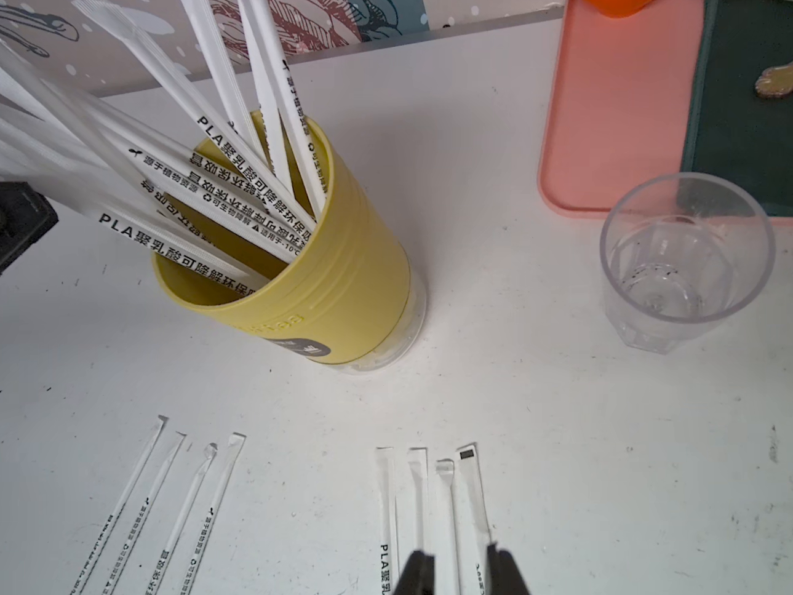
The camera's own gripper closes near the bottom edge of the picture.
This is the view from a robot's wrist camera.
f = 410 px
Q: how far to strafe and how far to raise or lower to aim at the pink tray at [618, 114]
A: Right 13.7 centimeters, up 8.7 centimeters.
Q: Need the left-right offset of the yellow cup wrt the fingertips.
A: Left 6.9 centimeters.
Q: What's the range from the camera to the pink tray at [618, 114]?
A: Around 35.4 centimeters.
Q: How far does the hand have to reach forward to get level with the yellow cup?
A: Around 16.0 centimeters.
